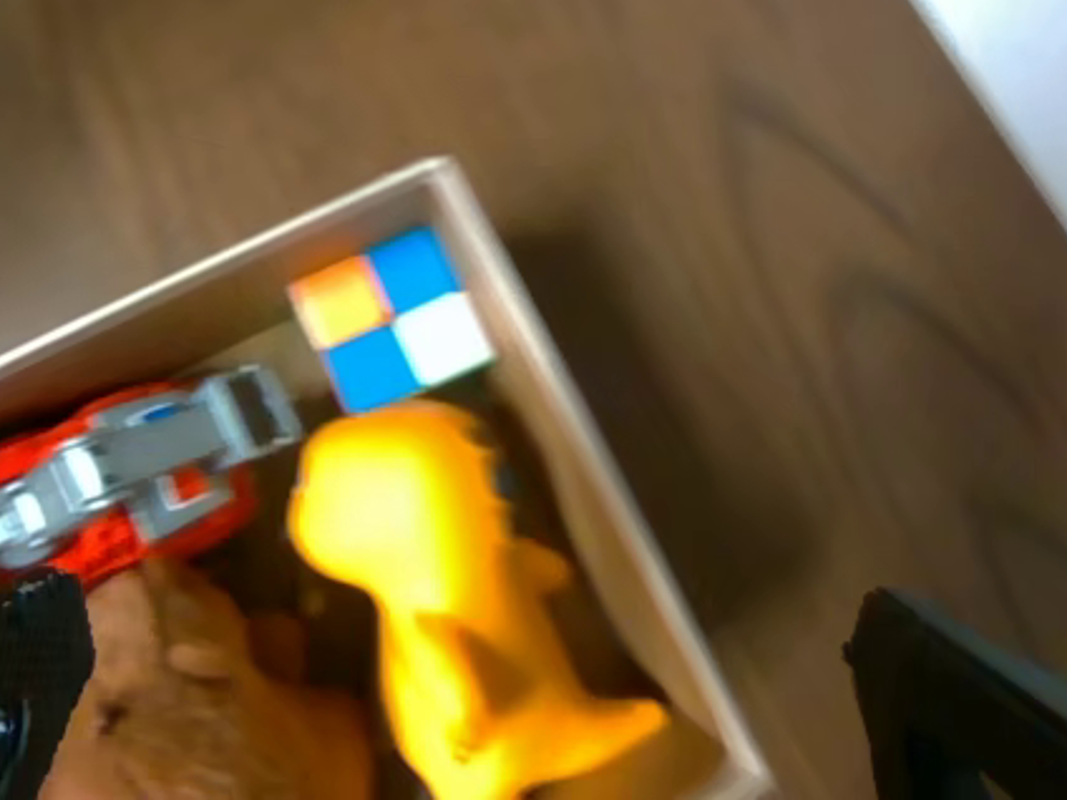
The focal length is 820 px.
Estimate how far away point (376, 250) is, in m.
0.266
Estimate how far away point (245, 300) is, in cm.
25.6
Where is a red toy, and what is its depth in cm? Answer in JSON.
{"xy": [104, 547], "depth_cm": 22.9}
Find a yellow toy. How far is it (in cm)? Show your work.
Pixel: (401, 519)
Opposite edges: (380, 651), (540, 546)
Span in pixels = √((540 − 380)² + (651 − 546)²) = 191 px
Physical span ≈ 5.9 cm
Depth = focal length × physical span / span in pixels = 820 × 5.9 / 191 = 25.3 cm
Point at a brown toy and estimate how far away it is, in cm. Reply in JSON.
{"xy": [195, 728], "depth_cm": 20.7}
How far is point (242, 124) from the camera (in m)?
0.325
